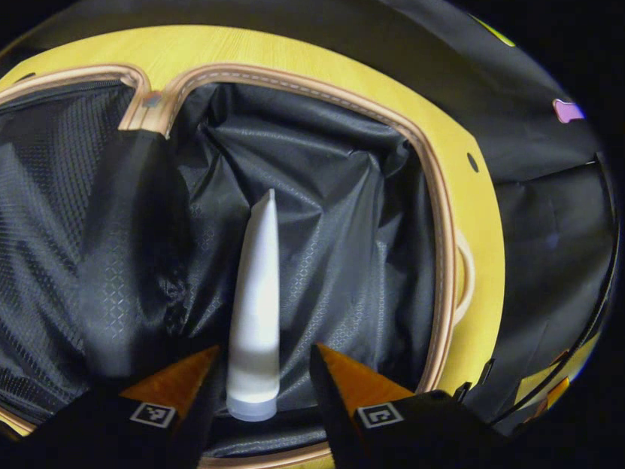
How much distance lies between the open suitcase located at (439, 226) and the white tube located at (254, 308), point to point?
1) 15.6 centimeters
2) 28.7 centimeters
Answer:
1
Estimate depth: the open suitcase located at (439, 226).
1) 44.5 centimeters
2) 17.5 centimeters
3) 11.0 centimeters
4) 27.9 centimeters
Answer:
2
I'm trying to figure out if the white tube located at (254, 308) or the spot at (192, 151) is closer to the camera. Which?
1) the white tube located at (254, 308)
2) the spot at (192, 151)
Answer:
1
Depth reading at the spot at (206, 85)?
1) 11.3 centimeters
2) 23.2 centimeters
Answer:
1
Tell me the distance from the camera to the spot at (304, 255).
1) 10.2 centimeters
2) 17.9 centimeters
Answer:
2
